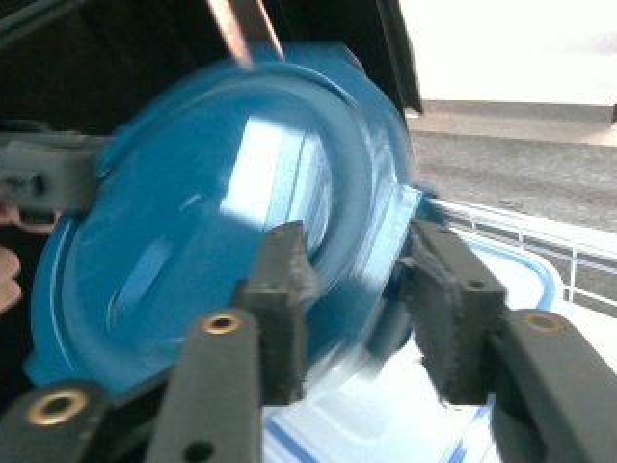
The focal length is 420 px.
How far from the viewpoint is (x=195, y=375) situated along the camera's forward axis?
57 millimetres

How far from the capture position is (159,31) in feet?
4.007

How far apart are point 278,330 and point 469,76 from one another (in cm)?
191.6

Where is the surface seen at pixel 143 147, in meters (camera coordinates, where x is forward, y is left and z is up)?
(0.184, 0.071, 0.036)

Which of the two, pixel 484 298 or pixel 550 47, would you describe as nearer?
pixel 484 298

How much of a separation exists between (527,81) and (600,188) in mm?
530

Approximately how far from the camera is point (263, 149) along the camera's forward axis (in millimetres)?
164

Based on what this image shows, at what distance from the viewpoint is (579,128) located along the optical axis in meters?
1.515

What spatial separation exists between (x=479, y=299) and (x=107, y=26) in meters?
1.305

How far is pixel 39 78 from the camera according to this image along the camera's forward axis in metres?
1.034

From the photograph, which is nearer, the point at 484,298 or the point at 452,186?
the point at 484,298

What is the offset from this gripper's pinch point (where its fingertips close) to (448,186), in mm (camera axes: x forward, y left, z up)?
(1444, -513, 176)

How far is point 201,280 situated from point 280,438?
0.068 meters

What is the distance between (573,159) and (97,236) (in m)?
1.629

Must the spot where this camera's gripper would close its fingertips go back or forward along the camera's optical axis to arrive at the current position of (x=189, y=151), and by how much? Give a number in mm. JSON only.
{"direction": "forward", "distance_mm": 64}

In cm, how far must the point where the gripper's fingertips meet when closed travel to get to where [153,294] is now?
8.5

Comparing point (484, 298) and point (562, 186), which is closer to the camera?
point (484, 298)

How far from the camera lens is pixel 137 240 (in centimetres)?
16.9

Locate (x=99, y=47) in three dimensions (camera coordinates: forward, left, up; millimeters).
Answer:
(1109, 549, 484)

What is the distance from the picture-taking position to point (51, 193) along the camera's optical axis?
0.176m

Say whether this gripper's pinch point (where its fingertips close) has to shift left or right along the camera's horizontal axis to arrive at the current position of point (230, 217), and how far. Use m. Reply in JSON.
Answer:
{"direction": "left", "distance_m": 0.041}

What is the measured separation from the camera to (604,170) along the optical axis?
134.8 centimetres

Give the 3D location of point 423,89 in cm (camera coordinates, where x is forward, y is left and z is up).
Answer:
(193.4, -53.5, 66.0)

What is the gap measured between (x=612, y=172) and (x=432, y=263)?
1.591 meters

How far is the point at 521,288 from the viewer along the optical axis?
0.170 meters

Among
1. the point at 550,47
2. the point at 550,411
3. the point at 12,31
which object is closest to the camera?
the point at 550,411

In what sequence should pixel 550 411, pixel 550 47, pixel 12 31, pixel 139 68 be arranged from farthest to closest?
pixel 550 47 → pixel 139 68 → pixel 12 31 → pixel 550 411
